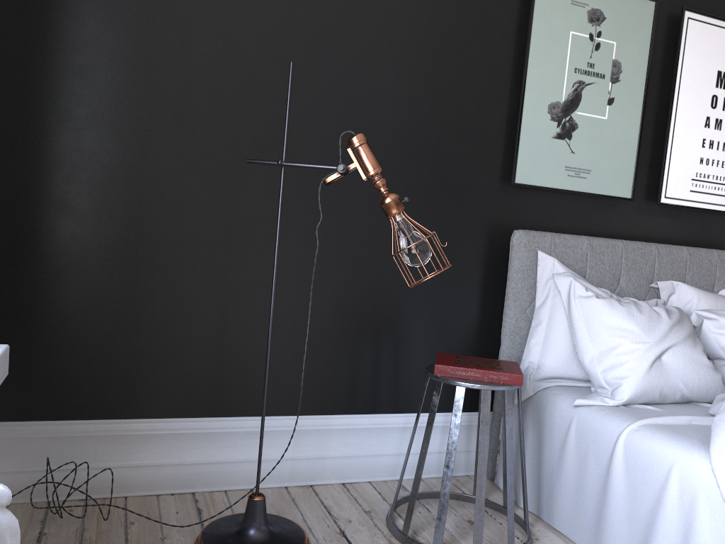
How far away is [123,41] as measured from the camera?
2.52m

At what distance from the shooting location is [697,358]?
2.76 meters

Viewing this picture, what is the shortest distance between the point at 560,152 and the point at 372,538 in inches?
82.9

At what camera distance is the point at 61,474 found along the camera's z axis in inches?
102

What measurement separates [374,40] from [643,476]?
7.06 feet

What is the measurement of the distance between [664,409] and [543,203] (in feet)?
3.97

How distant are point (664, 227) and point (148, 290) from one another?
2.85 metres

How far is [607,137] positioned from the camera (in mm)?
3356

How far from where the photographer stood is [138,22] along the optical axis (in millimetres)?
2537

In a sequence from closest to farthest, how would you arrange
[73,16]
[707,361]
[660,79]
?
[73,16], [707,361], [660,79]

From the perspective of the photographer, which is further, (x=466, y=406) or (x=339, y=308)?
(x=466, y=406)

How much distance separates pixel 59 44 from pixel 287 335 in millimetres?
1509

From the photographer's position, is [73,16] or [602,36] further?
[602,36]

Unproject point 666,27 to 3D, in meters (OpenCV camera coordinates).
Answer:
(1.68, -1.42, 3.48)

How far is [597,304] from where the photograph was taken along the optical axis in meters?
2.86

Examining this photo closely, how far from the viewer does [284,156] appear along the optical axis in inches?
88.1

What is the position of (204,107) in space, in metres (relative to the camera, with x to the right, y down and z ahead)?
(-0.67, -0.75, 2.66)

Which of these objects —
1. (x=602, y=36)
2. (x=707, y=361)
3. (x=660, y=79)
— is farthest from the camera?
(x=660, y=79)

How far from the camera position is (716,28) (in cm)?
354

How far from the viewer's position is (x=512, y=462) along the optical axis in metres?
2.45

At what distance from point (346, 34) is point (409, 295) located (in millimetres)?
1252

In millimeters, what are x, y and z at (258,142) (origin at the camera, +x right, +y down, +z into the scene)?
(-456, -626, 2758)

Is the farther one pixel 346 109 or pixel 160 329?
pixel 346 109
